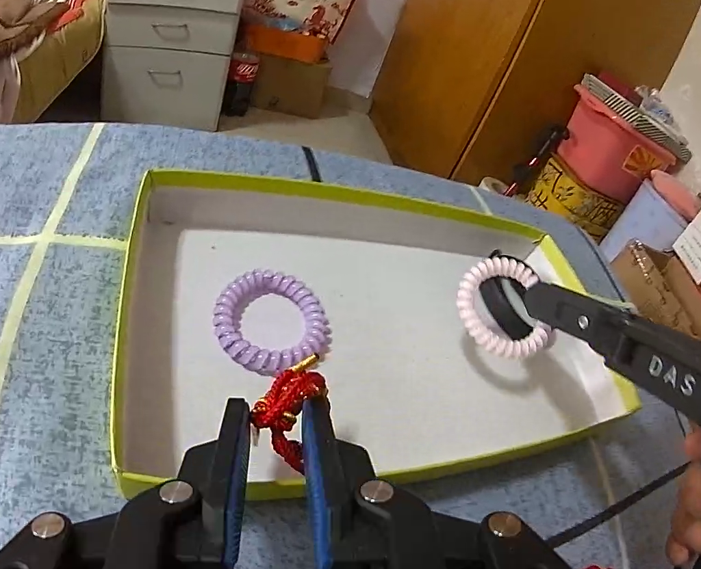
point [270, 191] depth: 0.213 metres.
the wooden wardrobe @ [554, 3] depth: 0.735 metres.
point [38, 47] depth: 0.593 metres.
